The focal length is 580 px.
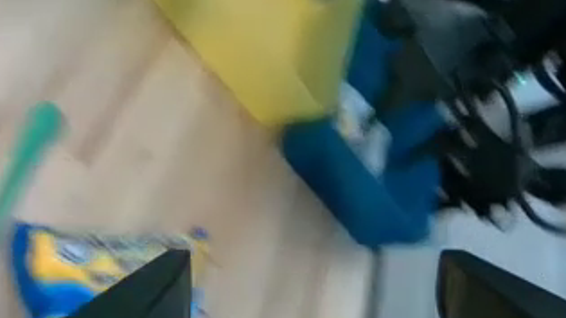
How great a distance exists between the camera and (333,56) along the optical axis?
1.878ft

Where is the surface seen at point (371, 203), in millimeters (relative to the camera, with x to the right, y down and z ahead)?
(83, 43, 555)

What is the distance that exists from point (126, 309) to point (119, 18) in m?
0.388

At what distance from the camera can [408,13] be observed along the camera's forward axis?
0.481m

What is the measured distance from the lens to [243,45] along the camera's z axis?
474mm

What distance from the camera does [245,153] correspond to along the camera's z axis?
0.504 m

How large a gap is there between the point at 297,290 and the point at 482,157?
0.189 m

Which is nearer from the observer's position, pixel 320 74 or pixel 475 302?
pixel 475 302

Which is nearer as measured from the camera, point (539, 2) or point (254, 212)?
point (539, 2)

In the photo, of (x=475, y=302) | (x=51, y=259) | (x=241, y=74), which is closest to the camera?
(x=475, y=302)

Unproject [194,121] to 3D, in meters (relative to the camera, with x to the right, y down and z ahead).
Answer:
(-0.071, -0.030, 0.464)

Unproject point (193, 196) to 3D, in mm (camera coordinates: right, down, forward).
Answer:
(-68, 28, 435)

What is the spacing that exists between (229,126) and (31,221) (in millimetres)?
207

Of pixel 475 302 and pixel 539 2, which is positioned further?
pixel 539 2

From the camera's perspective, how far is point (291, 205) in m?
0.535

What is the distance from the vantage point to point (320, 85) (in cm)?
54.0

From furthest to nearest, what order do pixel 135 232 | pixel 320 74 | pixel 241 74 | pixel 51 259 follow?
pixel 320 74 → pixel 241 74 → pixel 135 232 → pixel 51 259

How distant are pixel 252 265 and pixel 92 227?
0.149 meters

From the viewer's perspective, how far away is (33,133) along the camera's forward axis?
13.42 inches

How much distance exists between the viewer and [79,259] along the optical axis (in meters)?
0.309

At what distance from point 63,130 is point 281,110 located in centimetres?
20.4

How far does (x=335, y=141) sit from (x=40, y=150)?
10.08 inches

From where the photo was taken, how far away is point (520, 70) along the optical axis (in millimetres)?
436
